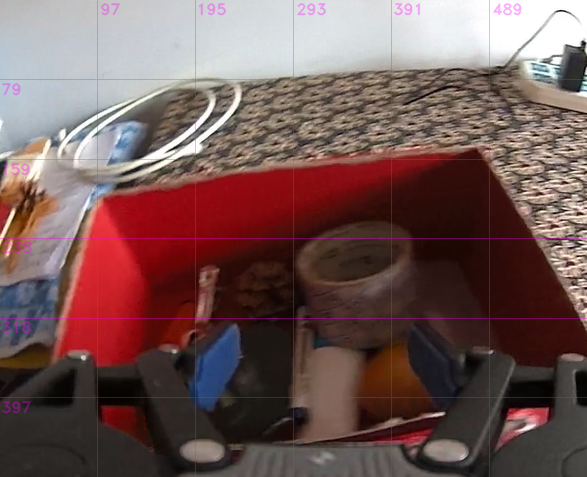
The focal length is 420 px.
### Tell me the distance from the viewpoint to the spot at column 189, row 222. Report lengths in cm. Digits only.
30.4

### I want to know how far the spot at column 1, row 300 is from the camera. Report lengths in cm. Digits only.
40.1

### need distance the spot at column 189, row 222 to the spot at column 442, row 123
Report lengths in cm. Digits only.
36.8

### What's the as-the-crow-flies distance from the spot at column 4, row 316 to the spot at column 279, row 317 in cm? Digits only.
33.1

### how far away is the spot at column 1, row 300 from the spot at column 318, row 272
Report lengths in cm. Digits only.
38.3

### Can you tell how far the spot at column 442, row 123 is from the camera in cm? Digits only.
50.6

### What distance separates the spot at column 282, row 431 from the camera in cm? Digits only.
24.9

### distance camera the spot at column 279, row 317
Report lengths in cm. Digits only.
32.5

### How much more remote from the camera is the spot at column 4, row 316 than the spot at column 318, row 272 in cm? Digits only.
7.6

